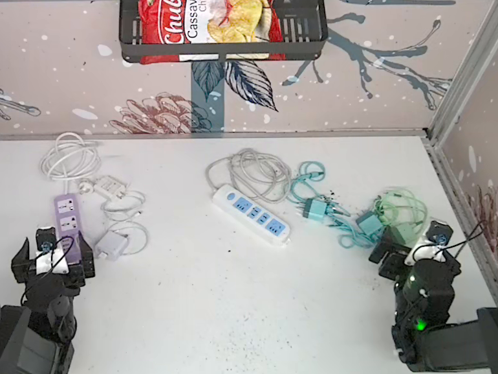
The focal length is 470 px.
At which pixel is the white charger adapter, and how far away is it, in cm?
(110, 184), 111.1 cm
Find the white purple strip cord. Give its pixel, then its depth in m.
(75, 159), 1.187 m
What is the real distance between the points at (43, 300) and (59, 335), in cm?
6.7
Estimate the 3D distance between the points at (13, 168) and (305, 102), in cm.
77.0
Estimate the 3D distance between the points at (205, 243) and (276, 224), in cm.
16.2
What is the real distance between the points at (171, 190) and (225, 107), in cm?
28.2
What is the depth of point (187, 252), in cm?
101.5
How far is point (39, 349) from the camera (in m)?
0.635
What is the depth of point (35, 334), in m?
0.620
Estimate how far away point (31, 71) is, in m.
1.150
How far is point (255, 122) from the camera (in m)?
1.272
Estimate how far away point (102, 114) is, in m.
1.250
